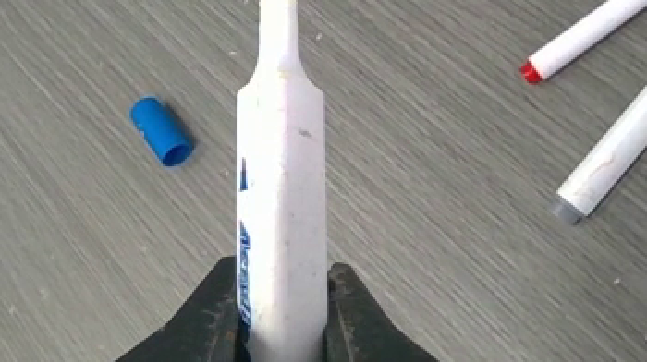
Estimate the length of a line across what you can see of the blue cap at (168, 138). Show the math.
True size ≈ 3.4 cm
Opposite edges: (141, 98), (183, 161)
Apparent size = √((183 - 141)² + (161 - 98)²) = 76 px
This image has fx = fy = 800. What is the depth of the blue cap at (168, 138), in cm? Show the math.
Depth = focal length × true size / apparent size = 800 × 3.4 / 76 = 35.8 cm
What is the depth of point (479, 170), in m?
0.29
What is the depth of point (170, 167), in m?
0.36
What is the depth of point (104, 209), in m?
0.38
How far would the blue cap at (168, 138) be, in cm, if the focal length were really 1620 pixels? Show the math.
Depth = focal length × true size / apparent size = 1620 × 3.4 / 76 = 72.5 cm
